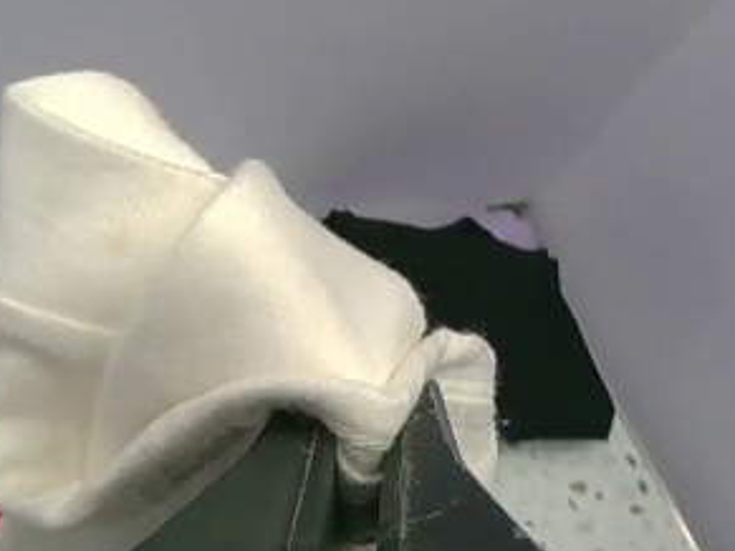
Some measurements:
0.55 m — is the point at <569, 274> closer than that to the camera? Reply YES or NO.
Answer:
NO
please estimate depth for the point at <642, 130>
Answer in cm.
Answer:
99.3 cm
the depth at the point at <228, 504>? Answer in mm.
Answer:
94 mm
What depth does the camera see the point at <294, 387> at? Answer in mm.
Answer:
117 mm
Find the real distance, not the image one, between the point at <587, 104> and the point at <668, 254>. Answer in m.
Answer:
0.171 m
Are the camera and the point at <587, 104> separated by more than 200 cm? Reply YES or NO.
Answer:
NO
